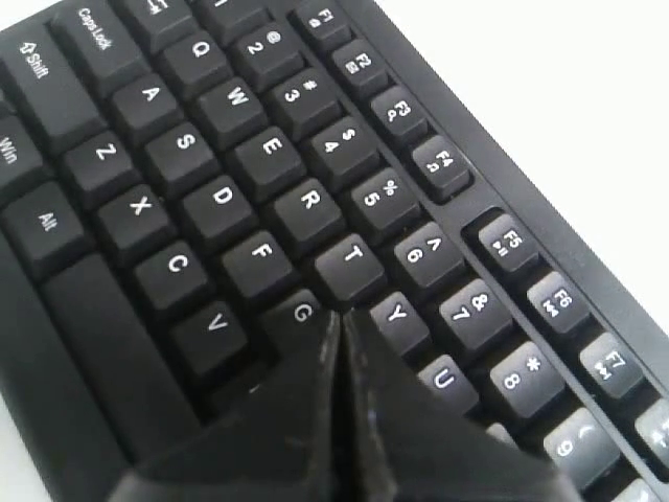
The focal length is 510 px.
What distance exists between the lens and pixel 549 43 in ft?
0.61

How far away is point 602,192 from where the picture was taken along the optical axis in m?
0.17

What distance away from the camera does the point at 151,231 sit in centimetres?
13.3

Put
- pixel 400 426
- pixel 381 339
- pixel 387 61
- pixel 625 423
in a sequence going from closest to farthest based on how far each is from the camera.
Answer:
1. pixel 400 426
2. pixel 381 339
3. pixel 625 423
4. pixel 387 61

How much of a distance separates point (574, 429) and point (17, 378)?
13.4 centimetres

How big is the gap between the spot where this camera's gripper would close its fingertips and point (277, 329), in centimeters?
1.9

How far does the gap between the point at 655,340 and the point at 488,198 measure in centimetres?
5.4

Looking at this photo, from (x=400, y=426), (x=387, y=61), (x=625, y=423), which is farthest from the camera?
(x=387, y=61)

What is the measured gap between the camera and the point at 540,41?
0.18 m

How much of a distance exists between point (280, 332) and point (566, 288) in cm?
7.3

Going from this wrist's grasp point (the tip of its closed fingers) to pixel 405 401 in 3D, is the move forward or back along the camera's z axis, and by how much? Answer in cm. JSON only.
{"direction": "back", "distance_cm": 4.4}

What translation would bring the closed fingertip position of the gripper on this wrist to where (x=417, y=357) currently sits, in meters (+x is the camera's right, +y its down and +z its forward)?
(0.019, -0.002, 0.007)

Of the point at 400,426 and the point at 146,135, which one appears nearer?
the point at 400,426

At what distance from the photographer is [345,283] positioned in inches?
5.15

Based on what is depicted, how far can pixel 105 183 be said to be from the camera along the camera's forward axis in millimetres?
137

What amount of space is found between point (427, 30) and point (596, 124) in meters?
0.07

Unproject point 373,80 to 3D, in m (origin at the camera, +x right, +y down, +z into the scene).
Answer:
(0.012, -0.043, 0.149)

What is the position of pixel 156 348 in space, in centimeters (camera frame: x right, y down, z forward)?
(-4.3, 2.9, 12.5)

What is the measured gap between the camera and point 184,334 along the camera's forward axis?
126 millimetres

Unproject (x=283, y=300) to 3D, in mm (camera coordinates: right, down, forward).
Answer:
(-13, 18, 130)

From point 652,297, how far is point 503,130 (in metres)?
0.07

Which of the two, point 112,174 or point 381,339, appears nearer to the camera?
point 381,339

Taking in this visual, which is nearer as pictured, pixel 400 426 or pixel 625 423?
pixel 400 426

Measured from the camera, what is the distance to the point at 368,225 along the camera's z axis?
0.14 metres

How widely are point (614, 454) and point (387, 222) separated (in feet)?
0.25

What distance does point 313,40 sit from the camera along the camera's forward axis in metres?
0.15

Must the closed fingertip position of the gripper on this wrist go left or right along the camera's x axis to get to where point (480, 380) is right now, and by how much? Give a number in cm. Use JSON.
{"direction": "right", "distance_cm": 3.4}
